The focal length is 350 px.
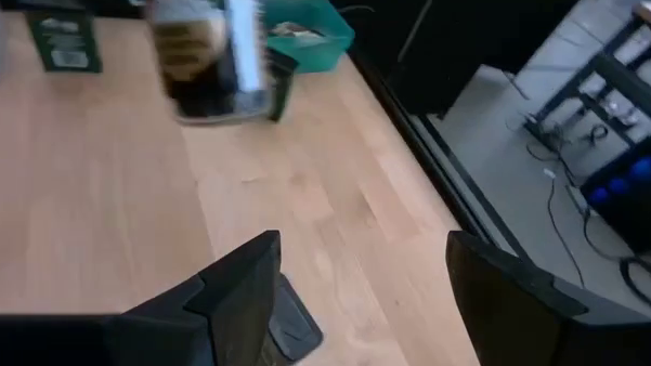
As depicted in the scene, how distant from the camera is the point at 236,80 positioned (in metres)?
0.177

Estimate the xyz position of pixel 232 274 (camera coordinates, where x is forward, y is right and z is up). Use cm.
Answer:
(7.4, -2.0, -1.9)

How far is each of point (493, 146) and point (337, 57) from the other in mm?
1836

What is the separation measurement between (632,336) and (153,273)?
1.071ft

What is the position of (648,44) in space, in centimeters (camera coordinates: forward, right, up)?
(218.1, 206.0, 88.2)

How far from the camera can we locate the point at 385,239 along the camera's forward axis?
15.70 inches

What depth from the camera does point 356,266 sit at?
1.204 ft

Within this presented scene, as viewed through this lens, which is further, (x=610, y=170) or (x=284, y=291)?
(x=610, y=170)

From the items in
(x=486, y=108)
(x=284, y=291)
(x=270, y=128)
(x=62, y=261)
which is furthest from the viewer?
(x=486, y=108)

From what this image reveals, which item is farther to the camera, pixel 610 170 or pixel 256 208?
pixel 610 170

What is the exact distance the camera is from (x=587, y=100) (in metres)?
2.365

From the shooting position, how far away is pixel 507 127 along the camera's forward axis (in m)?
2.277

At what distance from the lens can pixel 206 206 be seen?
358 millimetres

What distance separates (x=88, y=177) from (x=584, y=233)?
7.304ft

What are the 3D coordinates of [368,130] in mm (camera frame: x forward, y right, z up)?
(505, 63, 76)

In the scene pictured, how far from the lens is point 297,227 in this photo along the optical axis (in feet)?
1.226

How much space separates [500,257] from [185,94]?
0.527 feet

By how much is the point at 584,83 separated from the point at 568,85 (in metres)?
0.091

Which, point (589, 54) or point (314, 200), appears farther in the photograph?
point (589, 54)

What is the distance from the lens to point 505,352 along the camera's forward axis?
7.4 centimetres

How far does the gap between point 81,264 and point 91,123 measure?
0.535 ft

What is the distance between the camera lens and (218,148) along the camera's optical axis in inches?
16.02

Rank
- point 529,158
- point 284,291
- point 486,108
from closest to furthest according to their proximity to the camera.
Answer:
point 284,291
point 529,158
point 486,108
